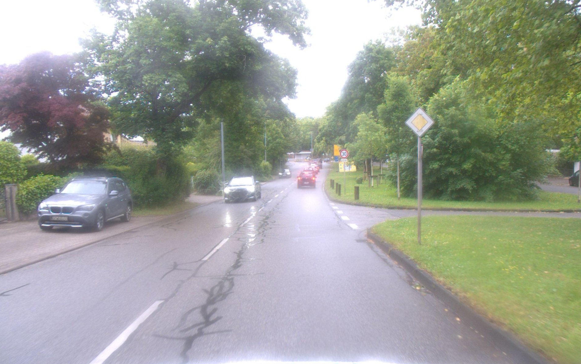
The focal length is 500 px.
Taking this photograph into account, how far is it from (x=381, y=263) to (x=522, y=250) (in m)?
2.44

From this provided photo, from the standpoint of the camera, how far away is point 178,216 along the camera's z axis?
20524mm

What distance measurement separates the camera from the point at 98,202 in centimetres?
1528

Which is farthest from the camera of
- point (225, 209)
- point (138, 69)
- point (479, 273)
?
point (225, 209)

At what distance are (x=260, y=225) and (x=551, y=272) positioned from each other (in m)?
9.48

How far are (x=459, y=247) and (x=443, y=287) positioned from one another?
306 centimetres

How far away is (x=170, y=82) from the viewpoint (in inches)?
773

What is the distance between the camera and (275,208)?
72.9 feet

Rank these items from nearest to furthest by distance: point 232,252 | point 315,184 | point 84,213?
1. point 232,252
2. point 84,213
3. point 315,184

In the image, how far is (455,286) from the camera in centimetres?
634

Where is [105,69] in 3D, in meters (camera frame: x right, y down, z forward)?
(-7.26, -4.21, 19.49)

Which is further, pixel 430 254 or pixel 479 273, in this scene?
pixel 430 254

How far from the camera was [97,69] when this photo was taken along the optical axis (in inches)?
923

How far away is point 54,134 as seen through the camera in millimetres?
22434

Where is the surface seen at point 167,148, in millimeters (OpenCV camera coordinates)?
(-5432, -1390, 21856)

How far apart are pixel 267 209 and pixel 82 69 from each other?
10.2 metres

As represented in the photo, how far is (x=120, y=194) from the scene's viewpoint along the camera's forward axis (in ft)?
55.4

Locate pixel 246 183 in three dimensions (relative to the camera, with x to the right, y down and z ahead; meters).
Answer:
(-2.61, 0.10, 29.49)

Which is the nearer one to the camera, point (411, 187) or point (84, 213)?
point (84, 213)

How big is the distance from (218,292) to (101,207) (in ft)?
32.9

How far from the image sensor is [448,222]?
14.0m

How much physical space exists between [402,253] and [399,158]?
19.6 metres
